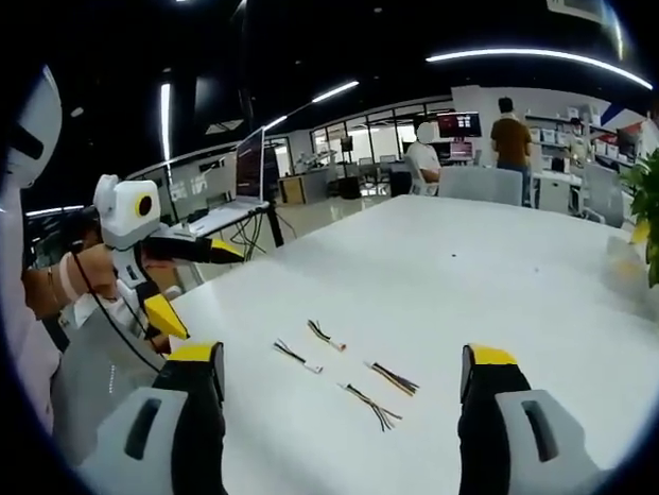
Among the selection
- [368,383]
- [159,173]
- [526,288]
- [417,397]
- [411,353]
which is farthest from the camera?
[159,173]

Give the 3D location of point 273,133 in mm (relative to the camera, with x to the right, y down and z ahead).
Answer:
(-1440, -2890, 5059)

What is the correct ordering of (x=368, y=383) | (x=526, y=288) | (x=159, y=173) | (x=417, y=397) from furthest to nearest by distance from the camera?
(x=159, y=173) > (x=526, y=288) > (x=368, y=383) > (x=417, y=397)

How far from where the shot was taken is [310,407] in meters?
0.215

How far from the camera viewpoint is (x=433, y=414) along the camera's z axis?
17.2 centimetres

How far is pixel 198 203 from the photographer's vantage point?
4705 millimetres

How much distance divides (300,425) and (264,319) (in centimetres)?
22.8

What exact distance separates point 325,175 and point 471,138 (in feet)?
10.832

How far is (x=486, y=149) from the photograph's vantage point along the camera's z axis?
3.366 metres

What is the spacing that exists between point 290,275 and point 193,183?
17.957 feet

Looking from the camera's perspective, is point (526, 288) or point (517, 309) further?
point (526, 288)

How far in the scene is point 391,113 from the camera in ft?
14.991

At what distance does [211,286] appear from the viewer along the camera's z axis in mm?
557

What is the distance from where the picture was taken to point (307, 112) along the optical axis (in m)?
4.924

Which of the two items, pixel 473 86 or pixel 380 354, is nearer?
pixel 380 354

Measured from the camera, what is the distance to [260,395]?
236mm

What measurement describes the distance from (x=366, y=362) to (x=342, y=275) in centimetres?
24.7

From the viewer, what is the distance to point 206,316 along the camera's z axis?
42.6 centimetres

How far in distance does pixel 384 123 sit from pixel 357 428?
5.696 meters

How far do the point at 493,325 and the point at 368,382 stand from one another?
0.679 feet

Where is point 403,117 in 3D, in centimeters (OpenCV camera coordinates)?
(173.2, -309.0, 447.6)

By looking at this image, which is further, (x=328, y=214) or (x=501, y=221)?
(x=328, y=214)

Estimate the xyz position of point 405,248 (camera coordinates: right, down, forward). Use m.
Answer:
(0.200, 0.001, 0.567)
